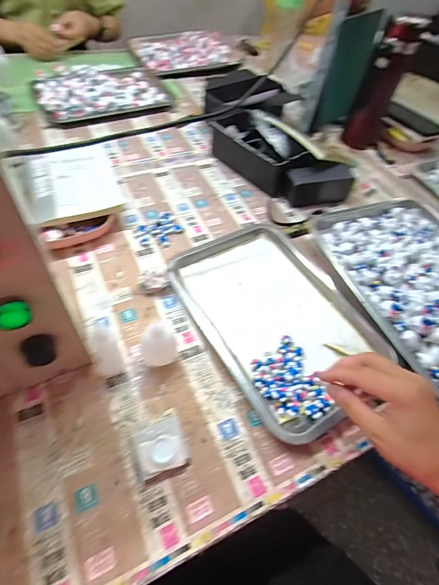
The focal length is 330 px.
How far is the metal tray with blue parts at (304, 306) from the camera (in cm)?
46.8
